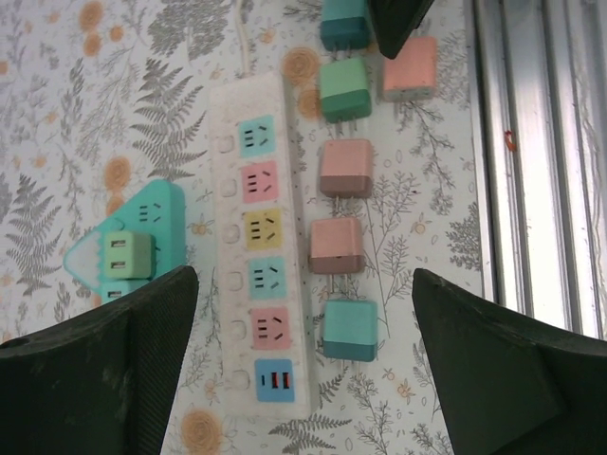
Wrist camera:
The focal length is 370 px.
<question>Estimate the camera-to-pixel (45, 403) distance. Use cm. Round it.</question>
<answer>6 cm</answer>
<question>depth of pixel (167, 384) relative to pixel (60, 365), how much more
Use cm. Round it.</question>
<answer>5 cm</answer>
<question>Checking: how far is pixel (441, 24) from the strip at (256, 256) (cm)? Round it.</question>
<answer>26 cm</answer>
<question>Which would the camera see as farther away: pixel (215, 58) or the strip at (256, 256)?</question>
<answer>Pixel (215, 58)</answer>
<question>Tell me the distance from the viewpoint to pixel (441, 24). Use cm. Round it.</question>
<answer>32 cm</answer>
